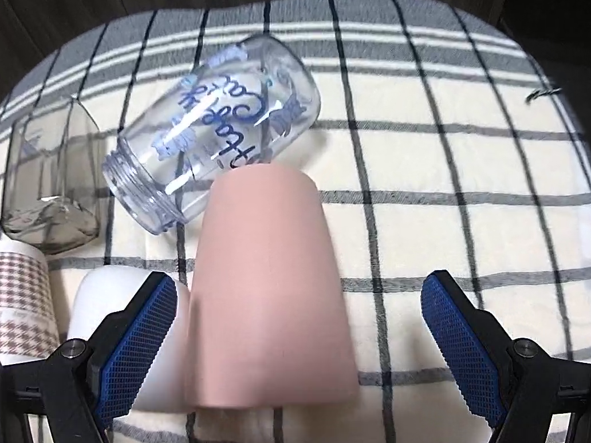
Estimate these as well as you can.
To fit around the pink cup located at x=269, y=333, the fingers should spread 2.5 inches.
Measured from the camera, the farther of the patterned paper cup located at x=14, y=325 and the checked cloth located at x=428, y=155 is the checked cloth.
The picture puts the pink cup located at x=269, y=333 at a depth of 4.6 inches.
